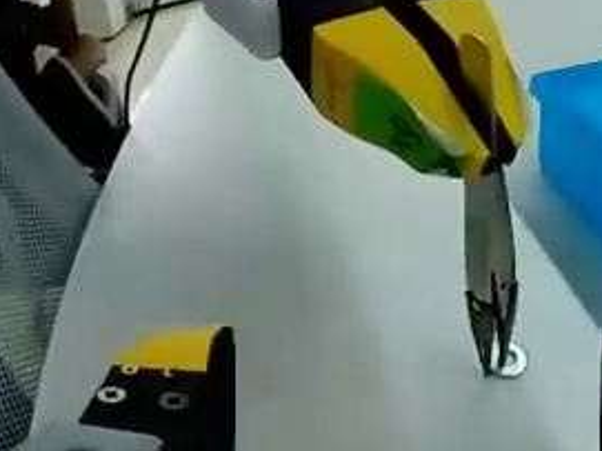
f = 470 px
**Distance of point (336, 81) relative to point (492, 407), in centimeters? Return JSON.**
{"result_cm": 12.0}

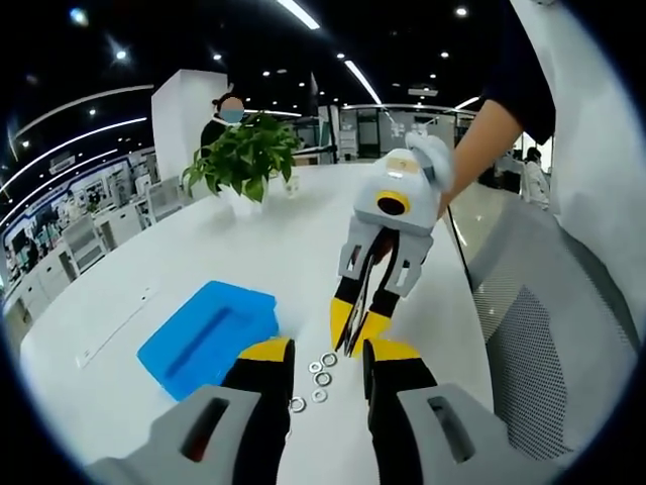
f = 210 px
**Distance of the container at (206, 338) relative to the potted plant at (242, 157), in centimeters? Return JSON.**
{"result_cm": 44.9}

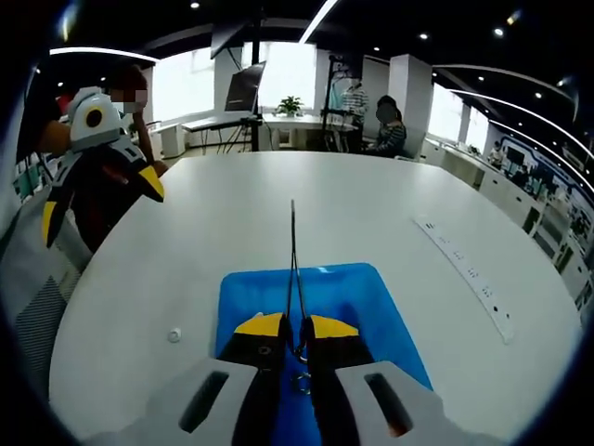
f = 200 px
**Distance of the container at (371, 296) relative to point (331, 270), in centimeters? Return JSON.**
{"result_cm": 4.1}

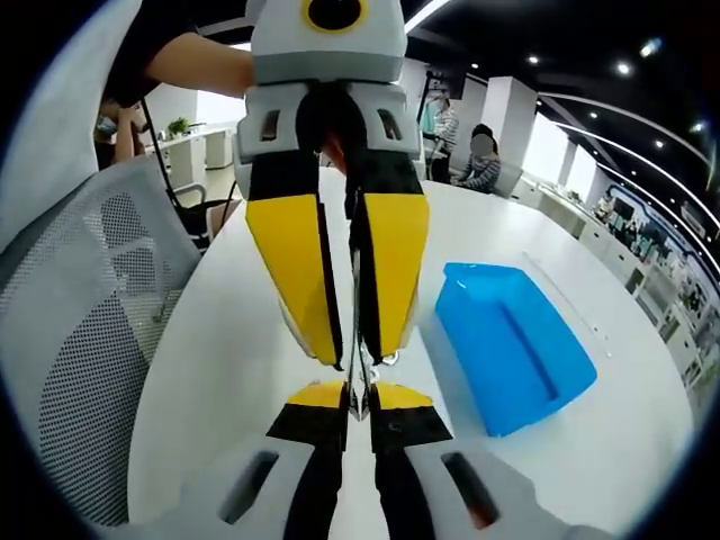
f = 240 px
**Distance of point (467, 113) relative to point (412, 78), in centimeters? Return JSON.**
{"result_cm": 124.4}

